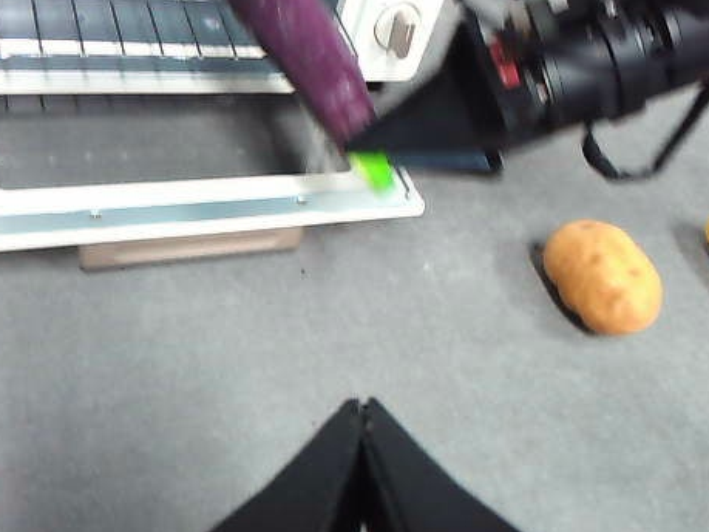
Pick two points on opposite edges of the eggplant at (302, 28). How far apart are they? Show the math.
Real span ≈ 4.2 cm
Edges: (268, 55), (329, 8)
Span in pixels = √((329 - 268)² + (55 - 8)²) = 77 px
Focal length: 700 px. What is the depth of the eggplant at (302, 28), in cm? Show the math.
Distance from the camera = focal length · real span / span in pixels = 700 · 4.2 / 77 = 38.2 cm
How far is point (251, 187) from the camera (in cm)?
43.5
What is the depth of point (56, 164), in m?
0.468
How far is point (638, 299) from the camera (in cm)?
46.0
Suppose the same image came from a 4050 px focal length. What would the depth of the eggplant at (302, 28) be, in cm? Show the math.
Distance from the camera = focal length · real span / span in pixels = 4050 · 4.2 / 77 = 220.9 cm
